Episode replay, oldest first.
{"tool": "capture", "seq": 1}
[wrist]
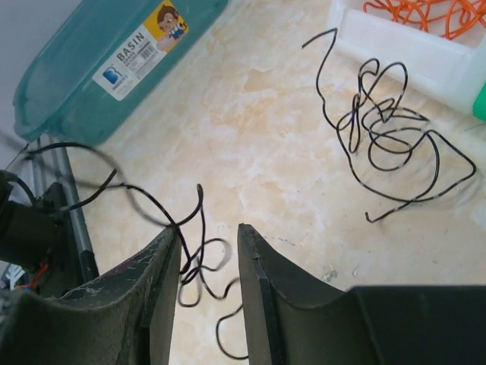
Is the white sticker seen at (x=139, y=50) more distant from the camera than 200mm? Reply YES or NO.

YES

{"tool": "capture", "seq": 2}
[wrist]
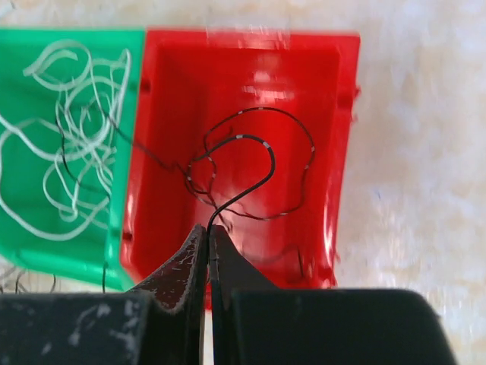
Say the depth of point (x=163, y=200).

around 220mm

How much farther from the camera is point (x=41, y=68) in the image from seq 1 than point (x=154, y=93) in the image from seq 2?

322mm

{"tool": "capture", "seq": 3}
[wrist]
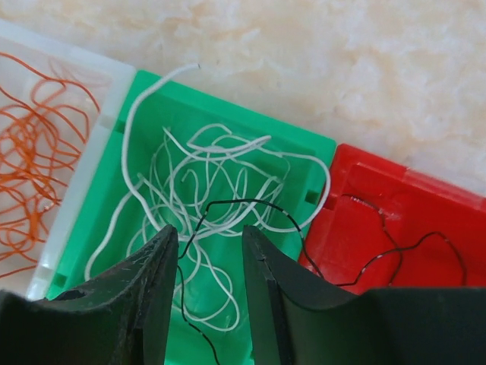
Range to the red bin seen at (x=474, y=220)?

around 199mm

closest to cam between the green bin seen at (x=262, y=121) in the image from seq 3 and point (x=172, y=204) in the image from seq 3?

the green bin seen at (x=262, y=121) in the image from seq 3

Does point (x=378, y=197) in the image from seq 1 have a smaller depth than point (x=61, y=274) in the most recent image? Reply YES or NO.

NO

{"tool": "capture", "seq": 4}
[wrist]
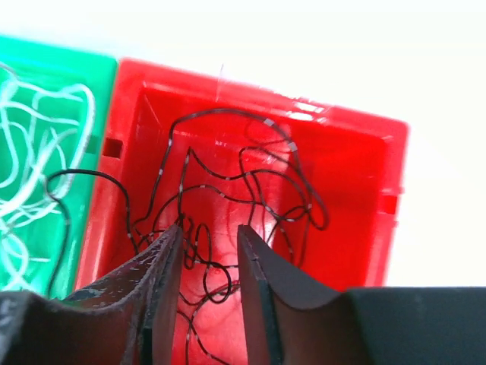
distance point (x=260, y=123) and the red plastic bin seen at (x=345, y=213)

around 61mm

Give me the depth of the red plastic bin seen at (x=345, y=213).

around 161mm

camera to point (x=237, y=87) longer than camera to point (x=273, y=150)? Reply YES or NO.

NO

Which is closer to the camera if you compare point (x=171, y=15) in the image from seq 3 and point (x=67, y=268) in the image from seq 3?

point (x=67, y=268) in the image from seq 3

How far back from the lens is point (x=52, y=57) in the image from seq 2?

around 211mm

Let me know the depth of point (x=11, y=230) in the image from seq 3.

around 237mm

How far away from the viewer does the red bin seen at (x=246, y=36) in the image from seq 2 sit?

around 179mm

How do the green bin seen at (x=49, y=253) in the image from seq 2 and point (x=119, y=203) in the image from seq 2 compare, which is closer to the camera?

point (x=119, y=203) in the image from seq 2

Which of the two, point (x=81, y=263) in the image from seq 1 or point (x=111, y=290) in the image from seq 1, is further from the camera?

point (x=81, y=263) in the image from seq 1

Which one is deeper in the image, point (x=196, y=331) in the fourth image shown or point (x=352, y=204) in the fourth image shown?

point (x=196, y=331) in the fourth image shown

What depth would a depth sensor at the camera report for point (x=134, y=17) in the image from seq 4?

around 201mm

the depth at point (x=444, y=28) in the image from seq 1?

around 236mm

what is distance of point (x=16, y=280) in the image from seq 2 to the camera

around 299mm

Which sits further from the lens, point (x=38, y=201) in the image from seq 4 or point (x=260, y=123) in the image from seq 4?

point (x=38, y=201) in the image from seq 4

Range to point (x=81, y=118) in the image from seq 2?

around 270mm

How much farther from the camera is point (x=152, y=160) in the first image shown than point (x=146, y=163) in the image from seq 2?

165mm

